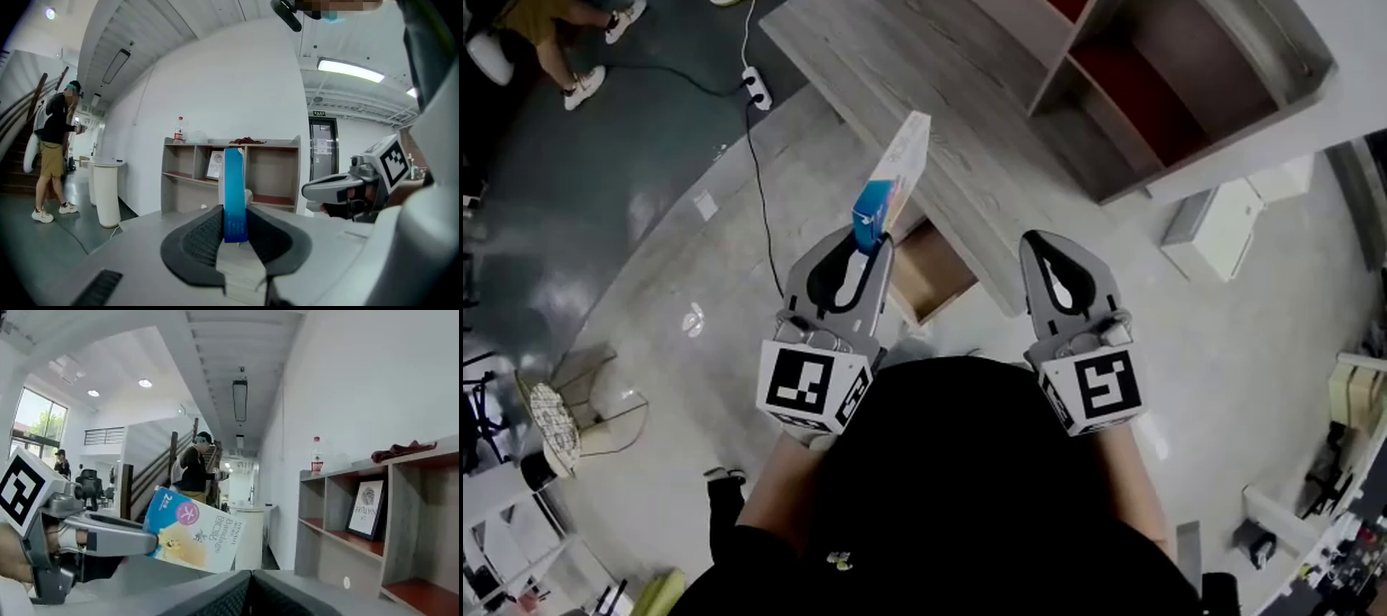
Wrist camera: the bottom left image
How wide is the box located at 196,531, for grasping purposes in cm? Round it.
Close to 8 cm.

